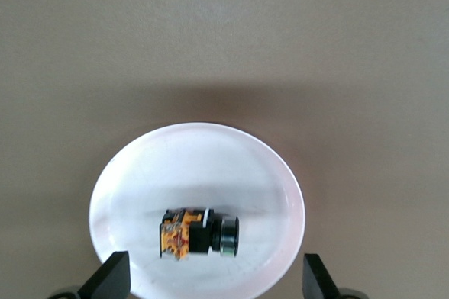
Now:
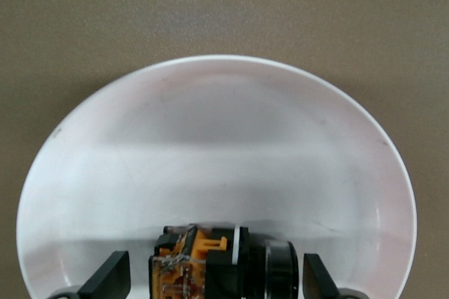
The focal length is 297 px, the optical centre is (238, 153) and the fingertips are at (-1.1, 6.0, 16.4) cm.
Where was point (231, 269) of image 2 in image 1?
[202, 230]
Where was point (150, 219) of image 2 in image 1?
[159, 205]
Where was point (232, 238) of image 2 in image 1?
[203, 215]
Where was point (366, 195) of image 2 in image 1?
[280, 192]
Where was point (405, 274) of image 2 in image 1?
[302, 233]
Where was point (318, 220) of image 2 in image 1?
[254, 205]
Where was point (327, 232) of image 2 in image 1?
[260, 211]
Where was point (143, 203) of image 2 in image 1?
[154, 196]
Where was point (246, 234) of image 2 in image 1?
[212, 213]
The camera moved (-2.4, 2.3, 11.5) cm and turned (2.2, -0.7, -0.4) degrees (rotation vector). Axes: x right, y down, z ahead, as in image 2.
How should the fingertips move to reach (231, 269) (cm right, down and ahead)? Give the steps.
In image 1: (202, 230)
Lens distortion: small
With the camera's turn undone = (202, 230) rotated by (-2.2, 0.7, 0.4) degrees = (205, 242)
Disparity in y = 242 - 269 = -27 px
Pixels from centre = 242 - 153 = 89 px
Depth = (focal length * move down - pixels from centre * move ahead) / disparity = (297 * 2.3 - 89 * 11.5) / (-27) = (683.1 - 1023.5) / (-27) = -340.4 / (-27) = 12.6 cm
Right of the camera = (x - centre x) * depth / focal length = (231 - 238) * 12.6 / 297 = -0.3 cm
Down from the camera = (y - centre y) * depth / focal length = (269 - 153) * 12.6 / 297 = 4.9 cm
Offset = (right, down, depth) - fingertips = (-0.3, 4.9, 12.6) - (-1.1, 6.0, 16.4) = (0.8, -1.1, -3.8) cm
Between the fingers? maybe
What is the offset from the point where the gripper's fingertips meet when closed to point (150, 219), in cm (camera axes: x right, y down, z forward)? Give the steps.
In image 1: (159, 205)
Lens distortion: small, but the point shifts too little to triangulate reliably
Depth by eye ~ 14.9 cm
Right of the camera = (x - centre x) * depth / focal length = (150 - 238) * 14.9 / 297 = -4.4 cm
Down from the camera = (y - centre y) * depth / focal length = (219 - 153) * 14.9 / 297 = 3.3 cm
Offset = (right, down, depth) - fingertips = (-4.4, 3.3, 14.9) - (-1.1, 6.0, 16.4) = (-3.3, -2.7, -1.5) cm
Between the fingers? no
